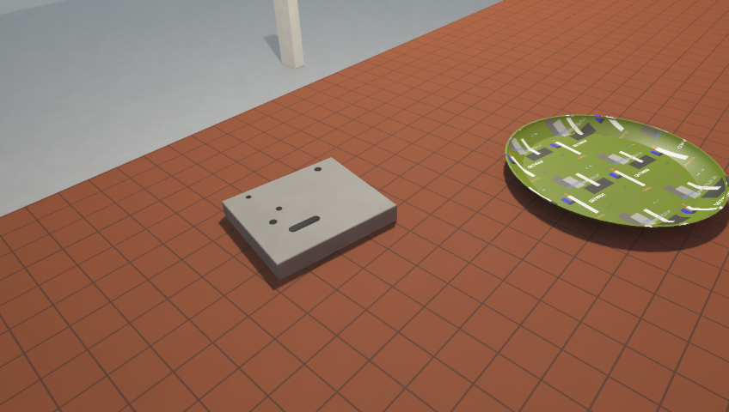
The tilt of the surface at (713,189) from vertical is 56°.
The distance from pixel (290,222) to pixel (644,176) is 27.0 centimetres.
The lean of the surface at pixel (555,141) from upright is 90°.
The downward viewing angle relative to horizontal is 38°.
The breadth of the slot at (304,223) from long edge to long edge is 0.6 centimetres.
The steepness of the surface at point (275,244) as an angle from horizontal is 0°.
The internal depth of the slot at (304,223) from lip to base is 0.4 centimetres.
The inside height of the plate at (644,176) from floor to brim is 1.0 centimetres.
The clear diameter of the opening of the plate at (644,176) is 15.3 centimetres.
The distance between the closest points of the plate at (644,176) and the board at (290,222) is 9.4 centimetres.
